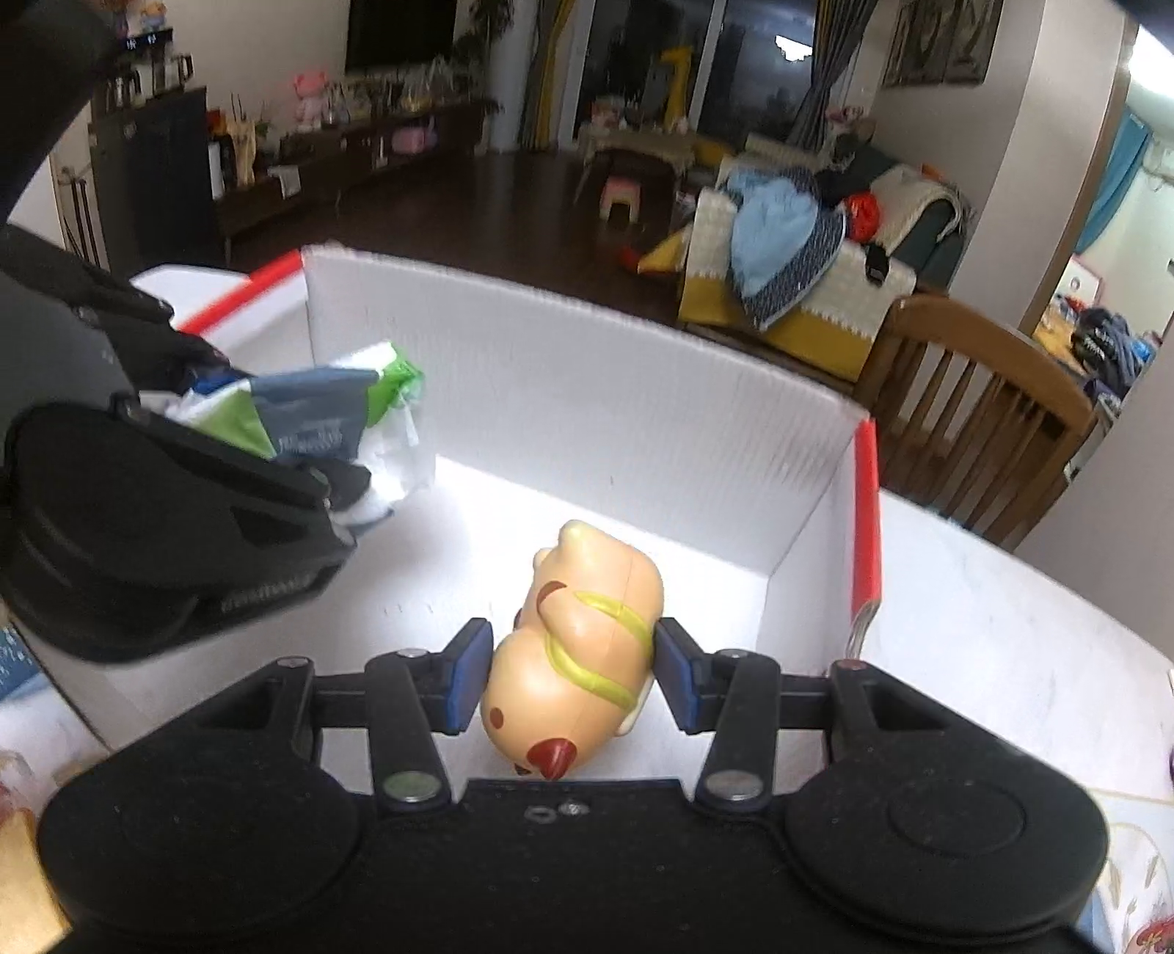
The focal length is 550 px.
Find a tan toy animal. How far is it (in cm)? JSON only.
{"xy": [572, 671], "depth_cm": 12.6}
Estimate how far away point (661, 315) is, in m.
2.00
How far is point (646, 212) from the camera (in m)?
2.85
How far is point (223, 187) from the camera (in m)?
1.75
